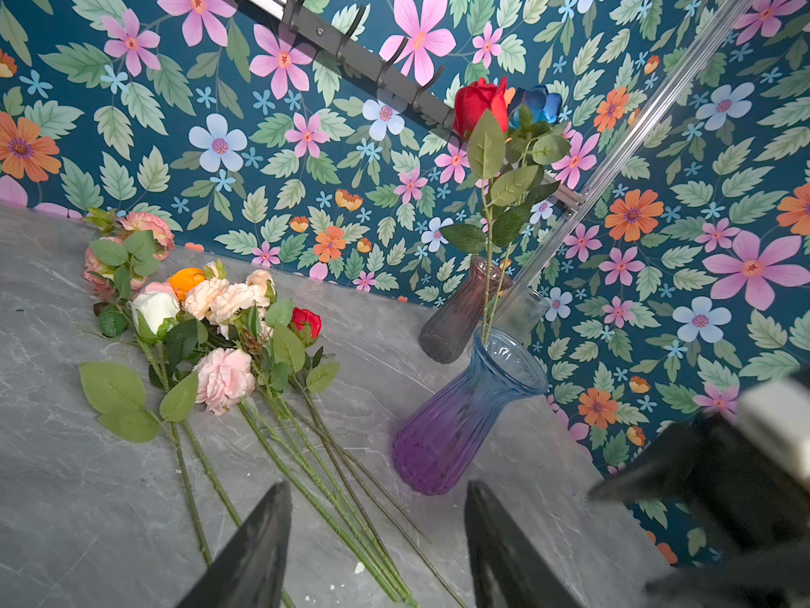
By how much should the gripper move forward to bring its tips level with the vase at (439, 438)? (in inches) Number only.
10.1

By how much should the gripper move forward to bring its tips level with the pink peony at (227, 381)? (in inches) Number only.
10.3

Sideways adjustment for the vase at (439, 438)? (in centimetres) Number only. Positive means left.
-7.9

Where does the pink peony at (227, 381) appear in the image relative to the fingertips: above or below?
Above.

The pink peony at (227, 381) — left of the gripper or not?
Yes.

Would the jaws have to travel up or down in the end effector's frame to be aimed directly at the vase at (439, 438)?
down

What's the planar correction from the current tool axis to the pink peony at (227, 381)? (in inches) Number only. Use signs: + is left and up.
[7.0, -6.4]

